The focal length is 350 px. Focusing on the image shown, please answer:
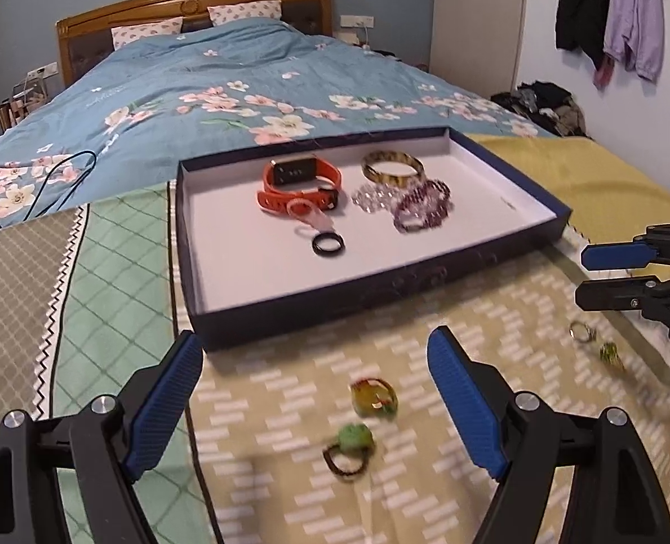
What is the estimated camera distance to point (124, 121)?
0.600m

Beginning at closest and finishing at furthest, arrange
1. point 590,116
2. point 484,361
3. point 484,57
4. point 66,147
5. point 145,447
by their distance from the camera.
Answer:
point 145,447 < point 484,361 < point 66,147 < point 590,116 < point 484,57

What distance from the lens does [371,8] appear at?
6.286ft

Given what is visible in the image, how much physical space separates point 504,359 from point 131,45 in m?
2.081

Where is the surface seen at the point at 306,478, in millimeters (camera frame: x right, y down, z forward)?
(-11, 90, 131)

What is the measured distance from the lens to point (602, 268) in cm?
19.4

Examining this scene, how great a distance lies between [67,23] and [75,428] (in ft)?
8.177

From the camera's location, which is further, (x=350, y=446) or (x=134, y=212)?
(x=134, y=212)

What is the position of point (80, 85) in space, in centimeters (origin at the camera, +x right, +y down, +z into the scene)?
(-112.9, -80.7, 106.6)

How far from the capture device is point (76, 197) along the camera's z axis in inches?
15.90

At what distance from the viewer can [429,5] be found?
199.5cm

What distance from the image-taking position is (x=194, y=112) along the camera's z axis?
1.858 ft

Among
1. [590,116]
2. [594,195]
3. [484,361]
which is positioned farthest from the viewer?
[590,116]

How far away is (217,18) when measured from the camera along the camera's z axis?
1.516 metres

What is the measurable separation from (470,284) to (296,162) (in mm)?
176

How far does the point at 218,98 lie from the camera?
681mm

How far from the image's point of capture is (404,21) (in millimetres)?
2051

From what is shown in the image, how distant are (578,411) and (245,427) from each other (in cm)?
17.9

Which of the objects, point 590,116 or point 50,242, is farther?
point 590,116

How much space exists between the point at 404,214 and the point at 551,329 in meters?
0.145

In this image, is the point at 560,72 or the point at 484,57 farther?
the point at 484,57

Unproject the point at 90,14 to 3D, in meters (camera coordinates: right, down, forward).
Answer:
(-1.476, -1.534, 1.256)

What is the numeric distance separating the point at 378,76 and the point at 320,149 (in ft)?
3.023
